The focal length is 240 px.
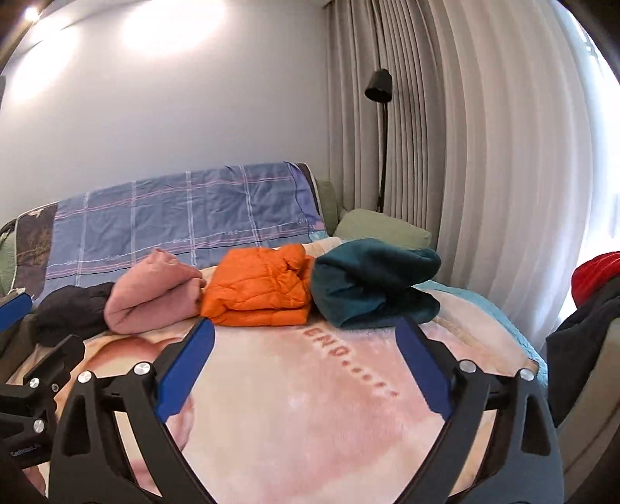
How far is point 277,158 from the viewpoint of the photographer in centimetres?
152.2

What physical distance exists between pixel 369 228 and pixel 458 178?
502 millimetres

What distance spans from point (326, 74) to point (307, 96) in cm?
31.9

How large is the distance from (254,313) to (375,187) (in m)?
1.19

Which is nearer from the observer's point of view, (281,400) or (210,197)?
(281,400)

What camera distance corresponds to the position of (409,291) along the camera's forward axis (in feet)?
1.35

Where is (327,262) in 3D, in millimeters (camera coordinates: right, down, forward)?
(30, 15, 383)

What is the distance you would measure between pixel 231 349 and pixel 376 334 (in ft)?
0.80

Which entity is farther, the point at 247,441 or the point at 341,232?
the point at 341,232

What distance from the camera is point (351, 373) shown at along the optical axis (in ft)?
1.00

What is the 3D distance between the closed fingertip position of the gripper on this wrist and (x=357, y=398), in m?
0.21

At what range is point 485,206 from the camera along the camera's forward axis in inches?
30.39

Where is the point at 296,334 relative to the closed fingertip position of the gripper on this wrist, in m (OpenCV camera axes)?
(-0.023, 0.104, 0.270)

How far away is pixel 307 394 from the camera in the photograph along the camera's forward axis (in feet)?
0.92

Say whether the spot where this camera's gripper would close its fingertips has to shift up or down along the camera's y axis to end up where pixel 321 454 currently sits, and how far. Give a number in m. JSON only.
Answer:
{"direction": "down", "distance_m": 0.182}

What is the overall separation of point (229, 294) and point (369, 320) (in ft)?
0.84

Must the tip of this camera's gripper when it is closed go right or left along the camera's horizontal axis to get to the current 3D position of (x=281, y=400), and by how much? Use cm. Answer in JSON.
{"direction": "left", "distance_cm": 3.7}

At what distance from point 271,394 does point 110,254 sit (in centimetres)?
117.3

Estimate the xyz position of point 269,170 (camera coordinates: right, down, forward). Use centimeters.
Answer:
(-24.1, -50.3, 138.5)

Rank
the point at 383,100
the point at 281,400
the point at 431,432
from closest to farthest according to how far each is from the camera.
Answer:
the point at 431,432 → the point at 281,400 → the point at 383,100

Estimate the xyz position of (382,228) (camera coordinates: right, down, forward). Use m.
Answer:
(0.342, -0.113, 1.081)

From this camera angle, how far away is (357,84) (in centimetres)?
127.2

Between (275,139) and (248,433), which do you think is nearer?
(248,433)

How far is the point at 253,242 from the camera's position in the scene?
122.4 centimetres

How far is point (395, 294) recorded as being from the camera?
0.40m

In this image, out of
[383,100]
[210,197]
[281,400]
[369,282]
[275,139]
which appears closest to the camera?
[281,400]

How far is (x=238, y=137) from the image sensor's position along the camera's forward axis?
4.509 ft
